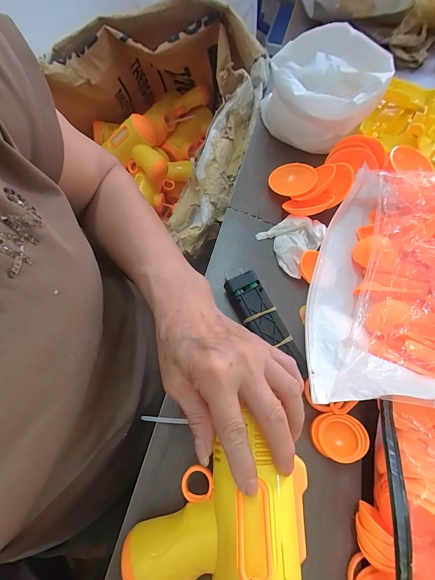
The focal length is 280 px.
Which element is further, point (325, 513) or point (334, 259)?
point (334, 259)

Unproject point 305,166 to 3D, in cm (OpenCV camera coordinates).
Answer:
(10.7, -15.0, 33.7)

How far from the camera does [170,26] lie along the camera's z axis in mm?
437

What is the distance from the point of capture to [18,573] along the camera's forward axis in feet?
1.356

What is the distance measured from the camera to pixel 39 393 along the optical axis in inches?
6.32

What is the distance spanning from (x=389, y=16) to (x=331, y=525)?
0.683m

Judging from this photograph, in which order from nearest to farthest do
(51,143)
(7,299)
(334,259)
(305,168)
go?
(7,299), (51,143), (334,259), (305,168)

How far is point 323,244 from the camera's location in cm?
29.5

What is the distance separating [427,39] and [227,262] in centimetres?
51.3

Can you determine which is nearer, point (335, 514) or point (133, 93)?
point (335, 514)

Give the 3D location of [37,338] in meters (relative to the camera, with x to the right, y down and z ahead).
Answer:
(-0.105, 0.028, 0.160)

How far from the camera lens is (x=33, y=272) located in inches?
6.28

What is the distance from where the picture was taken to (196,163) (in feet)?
1.252

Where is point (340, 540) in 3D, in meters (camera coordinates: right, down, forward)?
(0.098, 0.200, 0.221)

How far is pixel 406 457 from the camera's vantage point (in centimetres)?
21.2

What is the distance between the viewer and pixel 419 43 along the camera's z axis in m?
0.442

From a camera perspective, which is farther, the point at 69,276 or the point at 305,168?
the point at 305,168

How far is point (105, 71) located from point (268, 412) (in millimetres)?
567

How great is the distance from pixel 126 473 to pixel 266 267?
259 mm

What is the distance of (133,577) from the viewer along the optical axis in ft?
0.618

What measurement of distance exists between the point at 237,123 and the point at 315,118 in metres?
0.147

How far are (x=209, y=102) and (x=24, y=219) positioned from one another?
55.3 centimetres

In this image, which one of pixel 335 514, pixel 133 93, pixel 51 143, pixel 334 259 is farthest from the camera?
pixel 133 93
